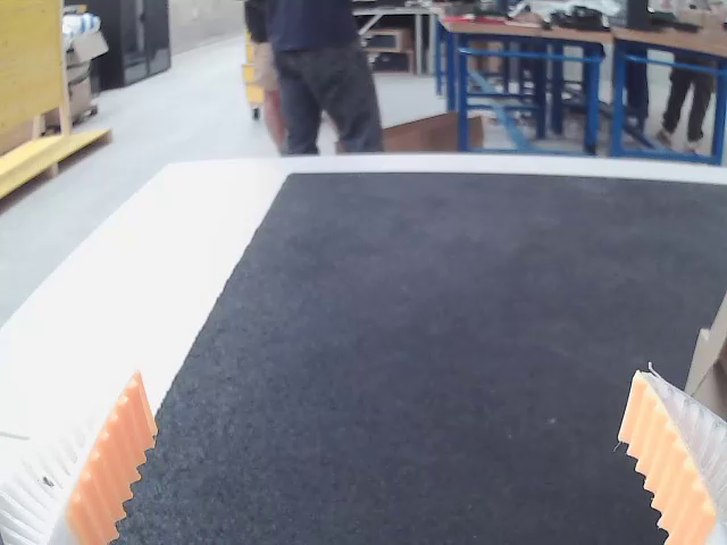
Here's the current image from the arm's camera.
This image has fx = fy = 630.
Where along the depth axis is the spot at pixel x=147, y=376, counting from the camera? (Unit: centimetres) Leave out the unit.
47.6
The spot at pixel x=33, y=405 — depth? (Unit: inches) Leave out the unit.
17.1
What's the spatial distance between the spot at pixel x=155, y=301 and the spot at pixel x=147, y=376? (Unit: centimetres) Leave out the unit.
14.1
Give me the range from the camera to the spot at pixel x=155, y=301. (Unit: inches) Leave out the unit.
23.6
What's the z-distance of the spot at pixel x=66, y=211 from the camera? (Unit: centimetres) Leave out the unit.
309.4
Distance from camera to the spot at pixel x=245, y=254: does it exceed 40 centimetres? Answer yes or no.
Yes
